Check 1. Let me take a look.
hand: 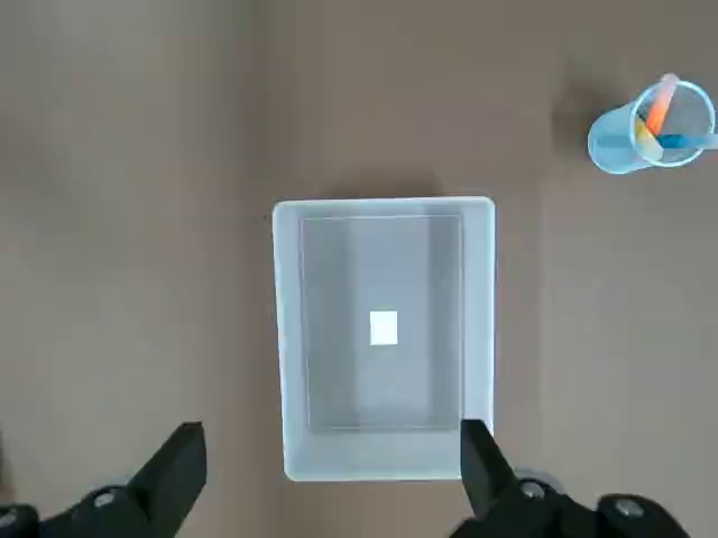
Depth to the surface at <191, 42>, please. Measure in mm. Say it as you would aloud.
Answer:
Five hundred forty-seven millimetres
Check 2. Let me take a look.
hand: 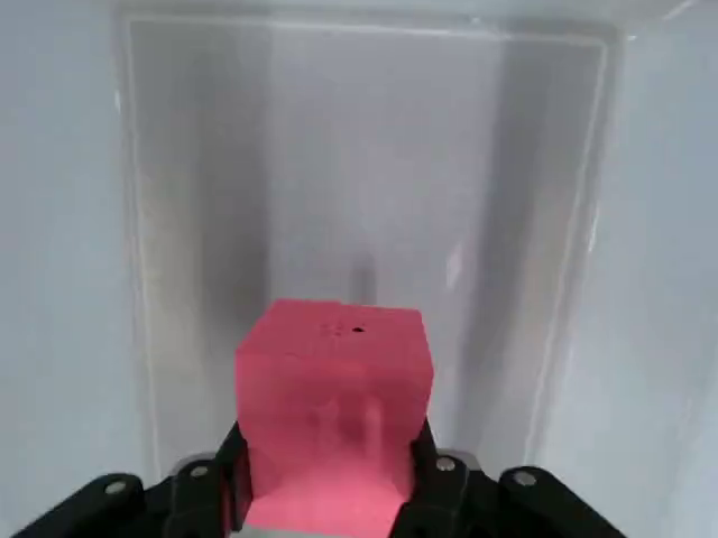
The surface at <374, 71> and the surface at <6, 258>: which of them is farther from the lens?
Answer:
The surface at <6, 258>
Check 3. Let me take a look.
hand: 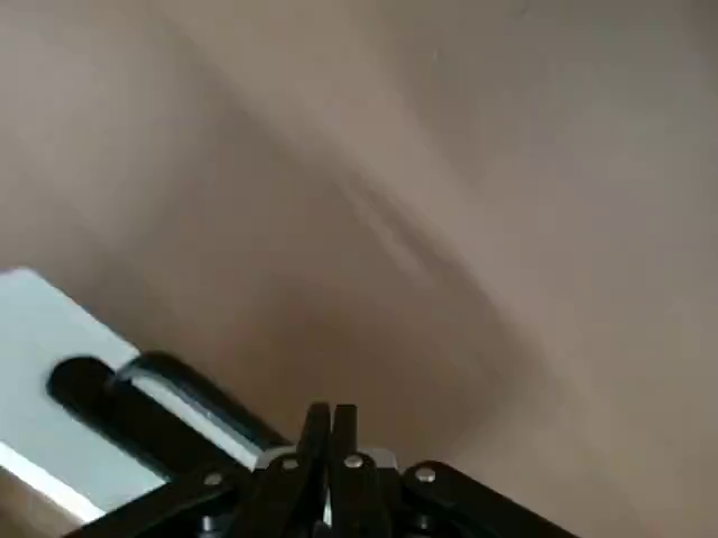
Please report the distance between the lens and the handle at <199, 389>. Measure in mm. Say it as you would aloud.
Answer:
One hundred seventy-four millimetres
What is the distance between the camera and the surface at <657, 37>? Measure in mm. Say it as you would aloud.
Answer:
Two hundred fifty-seven millimetres
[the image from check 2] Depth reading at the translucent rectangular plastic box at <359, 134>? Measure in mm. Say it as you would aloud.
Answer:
One hundred ninety-four millimetres
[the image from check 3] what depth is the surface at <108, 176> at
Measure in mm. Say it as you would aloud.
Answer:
Three hundred eight millimetres
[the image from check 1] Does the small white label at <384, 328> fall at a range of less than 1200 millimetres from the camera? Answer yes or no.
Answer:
Yes
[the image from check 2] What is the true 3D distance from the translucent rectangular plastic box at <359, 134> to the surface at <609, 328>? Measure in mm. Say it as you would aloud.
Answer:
One hundred forty-five millimetres
